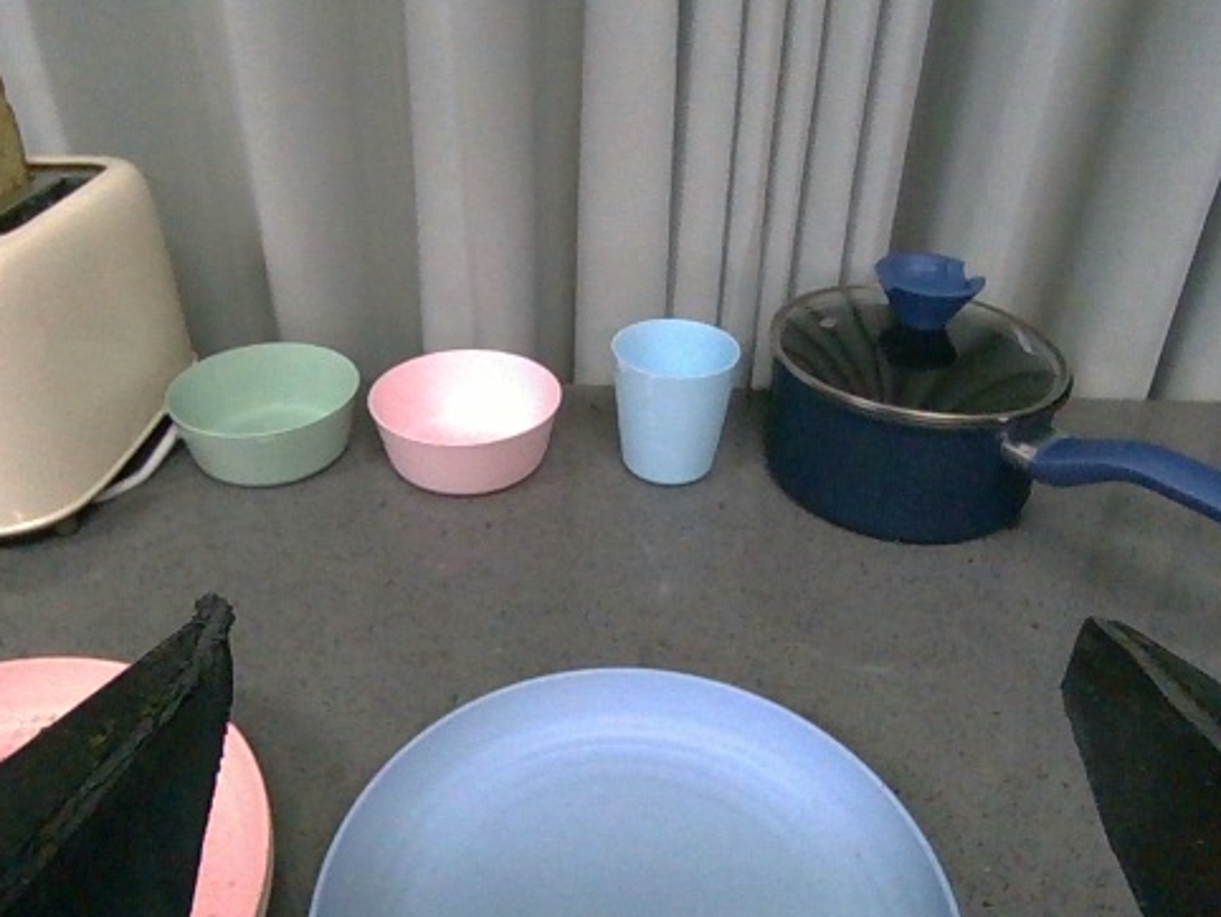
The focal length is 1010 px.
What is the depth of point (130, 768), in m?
0.08
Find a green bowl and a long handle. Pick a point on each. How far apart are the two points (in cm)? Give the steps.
Green bowl: at (262, 414), depth ≈ 66.3 cm
Long handle: at (1060, 459), depth ≈ 50.8 cm
Difference across the image ≈ 44.9 cm
Depth difference = 66.3 - 50.8 = 15.5 cm
Distance = √(difference across the image² + depth difference²) = √(44.9² + 15.5²) = 47.5 cm
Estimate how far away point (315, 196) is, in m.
0.66
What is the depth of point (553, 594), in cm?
52.6
